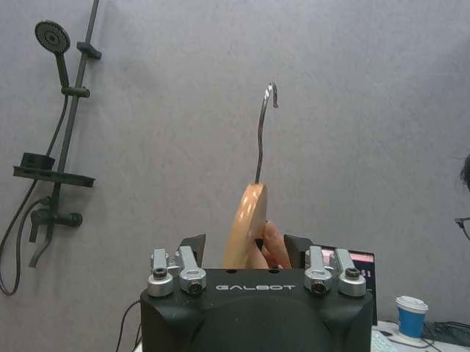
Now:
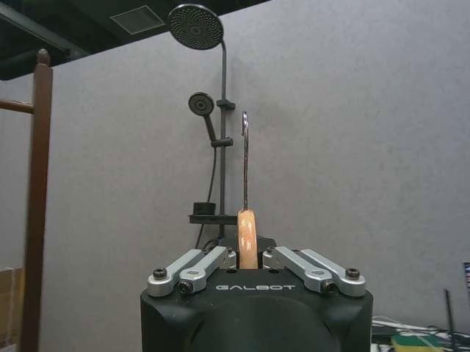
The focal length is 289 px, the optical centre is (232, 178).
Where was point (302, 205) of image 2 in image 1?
[153, 175]
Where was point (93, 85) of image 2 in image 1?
out of view
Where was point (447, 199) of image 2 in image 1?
[279, 187]
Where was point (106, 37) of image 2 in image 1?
out of view
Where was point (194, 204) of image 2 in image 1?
[25, 154]
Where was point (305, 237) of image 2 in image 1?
[149, 209]
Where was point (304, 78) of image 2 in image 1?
[179, 46]
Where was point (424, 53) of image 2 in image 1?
[287, 54]
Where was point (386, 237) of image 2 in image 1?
[224, 216]
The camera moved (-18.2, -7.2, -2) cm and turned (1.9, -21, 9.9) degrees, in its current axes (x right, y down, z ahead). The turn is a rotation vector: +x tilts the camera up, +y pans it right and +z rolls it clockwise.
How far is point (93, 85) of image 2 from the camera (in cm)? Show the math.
Match in image 1: out of view, so can't triangulate
Depth by eye ≈ 188.4 cm
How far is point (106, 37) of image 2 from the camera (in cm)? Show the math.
Match in image 1: out of view, so can't triangulate
Depth by eye ≈ 331.8 cm
